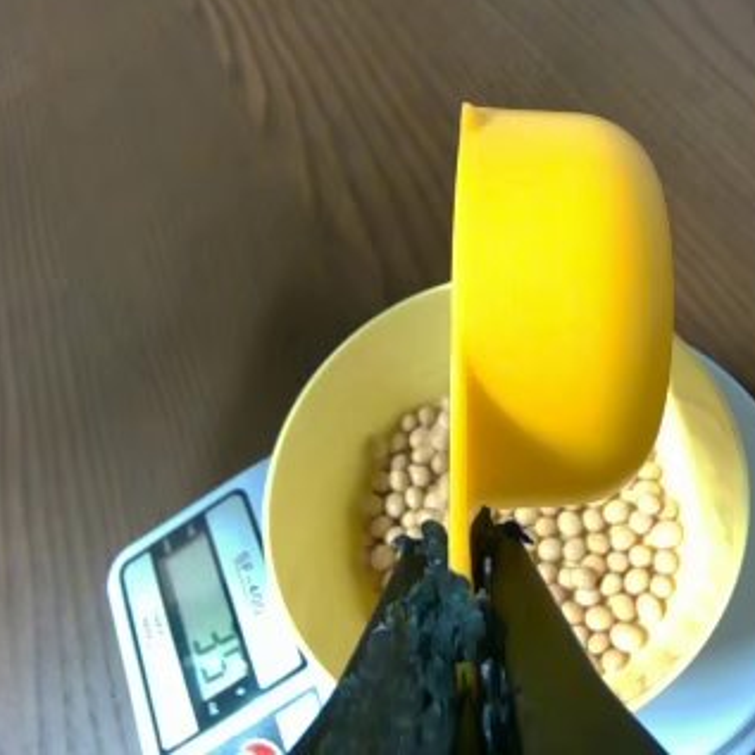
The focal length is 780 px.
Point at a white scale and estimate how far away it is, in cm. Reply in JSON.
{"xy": [227, 684], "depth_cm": 24.3}
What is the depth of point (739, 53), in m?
0.359
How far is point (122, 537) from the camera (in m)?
0.300
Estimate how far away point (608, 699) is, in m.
0.059
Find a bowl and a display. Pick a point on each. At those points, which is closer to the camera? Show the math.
Bowl: at (382, 375), depth ≈ 22.9 cm
Display: at (191, 575), depth ≈ 26.5 cm
Compare the depths: 22.9 < 26.5
Answer: bowl
